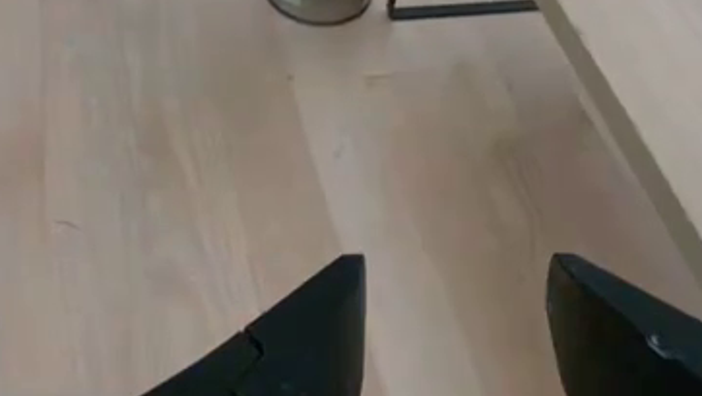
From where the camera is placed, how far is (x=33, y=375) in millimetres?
289

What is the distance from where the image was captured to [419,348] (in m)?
0.315

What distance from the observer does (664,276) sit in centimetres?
35.3

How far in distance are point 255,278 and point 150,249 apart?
0.055 m

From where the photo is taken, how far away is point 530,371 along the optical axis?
1.034 feet

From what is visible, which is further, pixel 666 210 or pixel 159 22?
pixel 159 22

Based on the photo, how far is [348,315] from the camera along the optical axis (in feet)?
0.284

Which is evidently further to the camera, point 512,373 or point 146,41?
point 146,41

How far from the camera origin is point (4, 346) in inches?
11.60

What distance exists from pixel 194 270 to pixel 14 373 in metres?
0.088

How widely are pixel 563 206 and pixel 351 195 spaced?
0.417ft

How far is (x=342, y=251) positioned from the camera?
0.339 m

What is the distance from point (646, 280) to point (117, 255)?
0.937 feet

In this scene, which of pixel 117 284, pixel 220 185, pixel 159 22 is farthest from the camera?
pixel 159 22

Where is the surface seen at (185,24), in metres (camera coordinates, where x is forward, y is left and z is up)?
(0.416, 0.108, 0.114)

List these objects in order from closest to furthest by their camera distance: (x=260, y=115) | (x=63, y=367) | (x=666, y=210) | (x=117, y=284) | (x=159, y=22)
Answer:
1. (x=666, y=210)
2. (x=63, y=367)
3. (x=117, y=284)
4. (x=260, y=115)
5. (x=159, y=22)

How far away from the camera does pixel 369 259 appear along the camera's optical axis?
339mm

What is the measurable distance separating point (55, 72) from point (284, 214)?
0.543ft

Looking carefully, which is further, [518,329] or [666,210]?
[518,329]

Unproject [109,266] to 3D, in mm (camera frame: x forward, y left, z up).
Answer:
(320, 118, -34)

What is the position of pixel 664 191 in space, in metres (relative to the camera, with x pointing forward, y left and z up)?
(0.203, -0.104, 0.002)

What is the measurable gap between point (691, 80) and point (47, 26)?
366 millimetres

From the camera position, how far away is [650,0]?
254 mm
